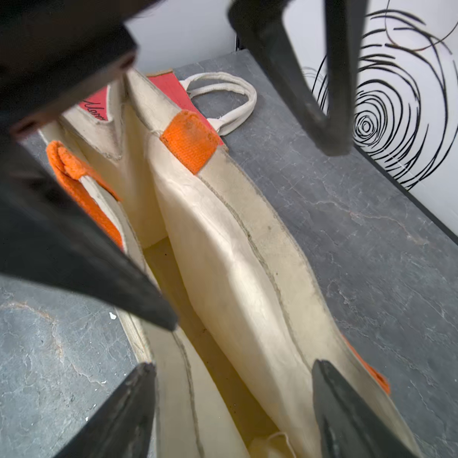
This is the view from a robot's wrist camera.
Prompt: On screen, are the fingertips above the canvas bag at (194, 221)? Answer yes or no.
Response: no

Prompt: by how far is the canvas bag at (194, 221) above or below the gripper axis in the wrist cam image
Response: up: 11 millimetres

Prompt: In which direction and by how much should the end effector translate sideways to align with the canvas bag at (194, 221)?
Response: left: 30 millimetres

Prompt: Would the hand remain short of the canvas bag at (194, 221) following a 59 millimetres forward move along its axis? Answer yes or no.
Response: yes

